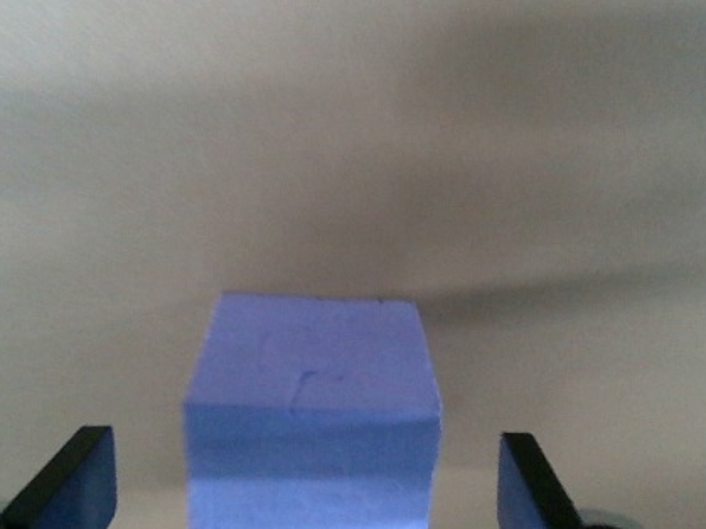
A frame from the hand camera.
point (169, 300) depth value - 203 mm.
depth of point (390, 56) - 175 mm.
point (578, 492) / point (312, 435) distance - 134 mm.
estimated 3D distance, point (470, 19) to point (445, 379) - 113 mm.
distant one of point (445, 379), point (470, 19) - Point (445, 379).
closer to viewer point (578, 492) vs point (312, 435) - Point (312, 435).
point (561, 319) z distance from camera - 209 mm.
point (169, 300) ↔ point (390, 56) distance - 100 mm.
